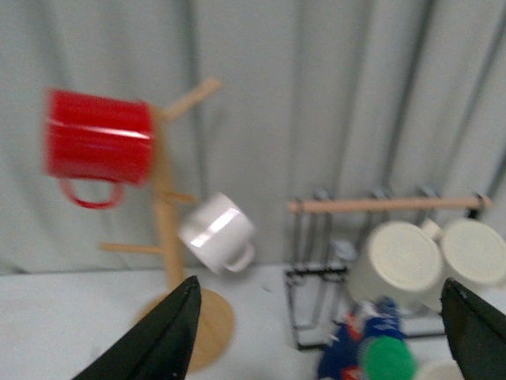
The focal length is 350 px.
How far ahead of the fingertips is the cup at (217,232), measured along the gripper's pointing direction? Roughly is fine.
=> 231 millimetres
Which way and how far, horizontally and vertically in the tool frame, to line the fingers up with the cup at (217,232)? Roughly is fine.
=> 76 millimetres to the left; 140 millimetres down
